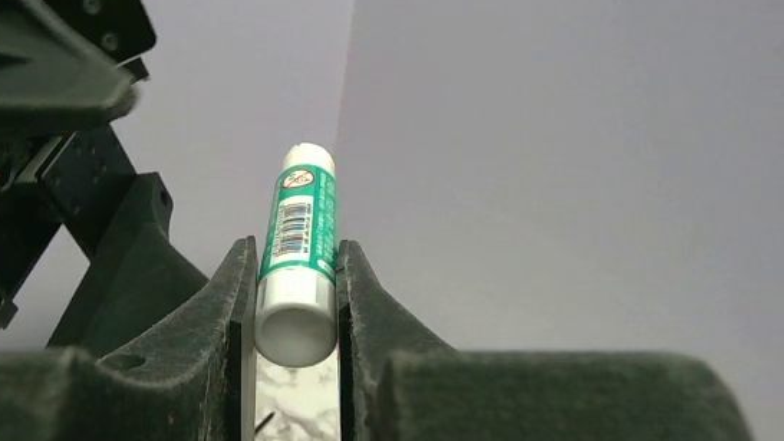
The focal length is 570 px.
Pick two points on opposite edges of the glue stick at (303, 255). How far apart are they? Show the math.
Physical size: about 1.6 cm
Edges: (264, 255), (335, 255)
Size in pixels = 335 - 264 = 71 px
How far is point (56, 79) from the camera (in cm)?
12.5
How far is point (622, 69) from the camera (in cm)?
55.4
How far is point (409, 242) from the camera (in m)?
0.824
